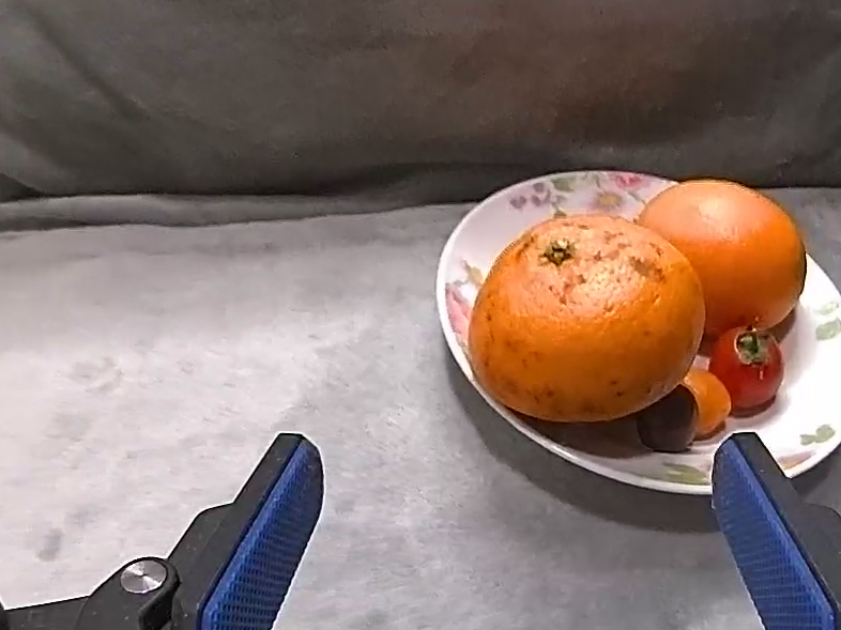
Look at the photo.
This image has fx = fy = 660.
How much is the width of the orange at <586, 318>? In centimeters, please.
6.9cm

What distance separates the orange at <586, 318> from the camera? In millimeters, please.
178mm

